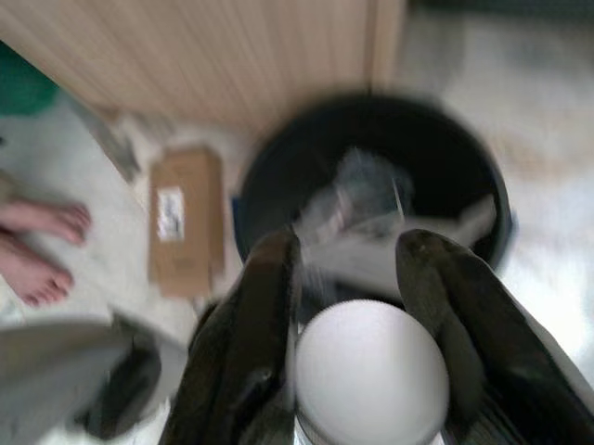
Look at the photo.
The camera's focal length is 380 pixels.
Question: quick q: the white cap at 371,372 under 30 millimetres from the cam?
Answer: no

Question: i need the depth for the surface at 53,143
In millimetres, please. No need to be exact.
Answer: It's roughly 855 millimetres from the lens.

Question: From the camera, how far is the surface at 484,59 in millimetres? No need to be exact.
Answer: It's about 765 millimetres away.

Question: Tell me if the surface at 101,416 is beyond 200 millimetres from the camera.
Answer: yes

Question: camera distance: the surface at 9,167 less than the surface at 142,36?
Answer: no

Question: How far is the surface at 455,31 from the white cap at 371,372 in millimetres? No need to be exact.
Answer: The distance is about 908 millimetres.

